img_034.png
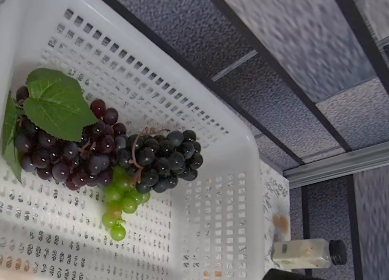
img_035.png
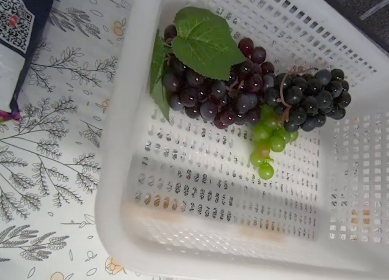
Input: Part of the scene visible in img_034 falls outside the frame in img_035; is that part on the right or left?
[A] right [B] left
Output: A
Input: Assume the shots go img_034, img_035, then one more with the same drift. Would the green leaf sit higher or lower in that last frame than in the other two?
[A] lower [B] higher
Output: B
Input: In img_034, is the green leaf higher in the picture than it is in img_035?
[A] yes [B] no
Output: B
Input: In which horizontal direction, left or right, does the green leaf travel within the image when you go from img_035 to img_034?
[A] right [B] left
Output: B
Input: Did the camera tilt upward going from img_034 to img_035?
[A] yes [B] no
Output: B
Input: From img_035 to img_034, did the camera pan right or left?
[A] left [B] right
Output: B
